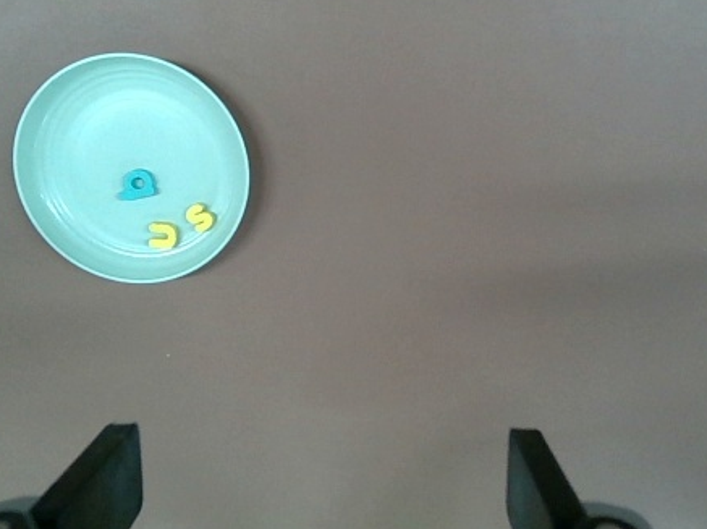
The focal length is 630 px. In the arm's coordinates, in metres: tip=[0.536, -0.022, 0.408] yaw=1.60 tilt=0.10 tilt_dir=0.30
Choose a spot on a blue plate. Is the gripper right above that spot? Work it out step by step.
Blue plate: at (128, 148)
Where the gripper would land: (342, 183)
Error right in the picture ≈ -0.186 m
Error up in the picture ≈ 0.035 m
Picture right, in the arm's axes = (cos(yaw), sin(yaw)) = (cos(1.60), sin(1.60)) = (-0.029, 1.000)
Picture up, in the arm's axes = (-sin(yaw), cos(yaw)) = (-1.000, -0.029)
Move = error right · picture right + error up · picture up = -0.186 · (-0.029, 1.000) + 0.035 · (-1.000, -0.029) = (-0.030, -0.187) m
Target = tip + move = (0.536, -0.022) + (-0.030, -0.187) = (0.506, -0.209) m
Length of the move = √((-0.030)² + (-0.187)²) = 0.189 m
Lined up (within 0.02 m)? 0.189 ≥ 0.02, so no
